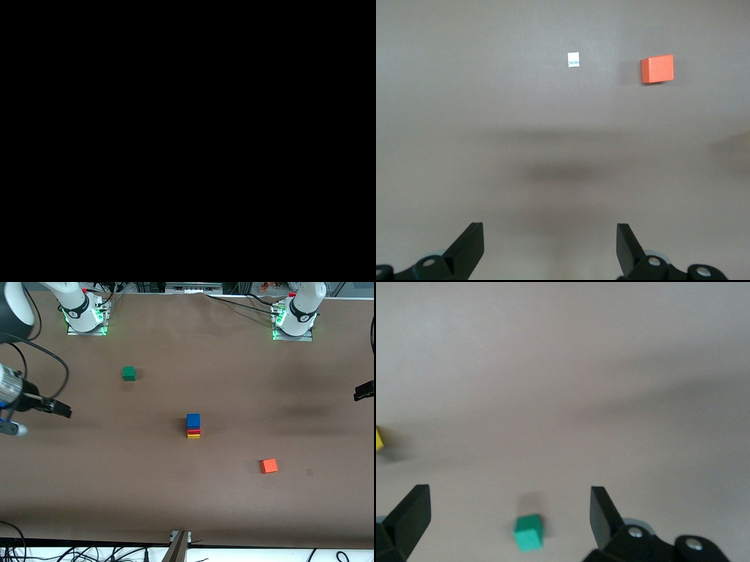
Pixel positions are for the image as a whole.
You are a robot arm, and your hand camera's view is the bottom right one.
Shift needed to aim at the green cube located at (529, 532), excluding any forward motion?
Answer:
11 millimeters to the right / 266 millimeters down
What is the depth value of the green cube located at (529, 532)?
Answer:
551 millimeters
